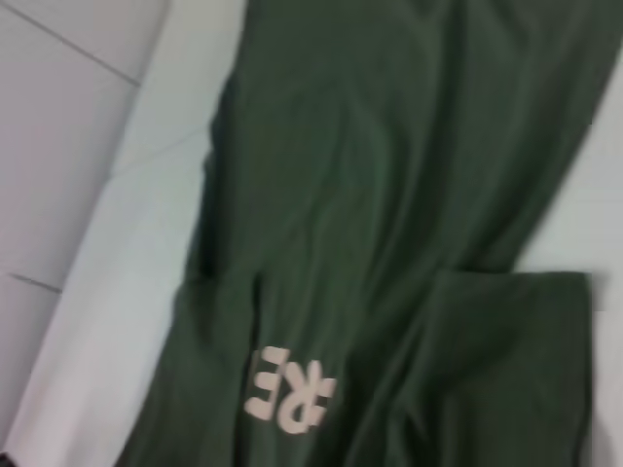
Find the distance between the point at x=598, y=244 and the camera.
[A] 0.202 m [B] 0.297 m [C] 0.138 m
[B] 0.297 m

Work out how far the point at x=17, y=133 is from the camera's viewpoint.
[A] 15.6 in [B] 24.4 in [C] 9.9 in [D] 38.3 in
[D] 38.3 in

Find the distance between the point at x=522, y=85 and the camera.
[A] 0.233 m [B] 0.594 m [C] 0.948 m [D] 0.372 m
[D] 0.372 m

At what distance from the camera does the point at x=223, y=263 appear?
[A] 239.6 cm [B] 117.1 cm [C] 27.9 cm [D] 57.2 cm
[D] 57.2 cm

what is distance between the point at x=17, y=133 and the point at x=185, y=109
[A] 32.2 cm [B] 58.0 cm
[A] 32.2 cm

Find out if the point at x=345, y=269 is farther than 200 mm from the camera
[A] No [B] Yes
[B] Yes

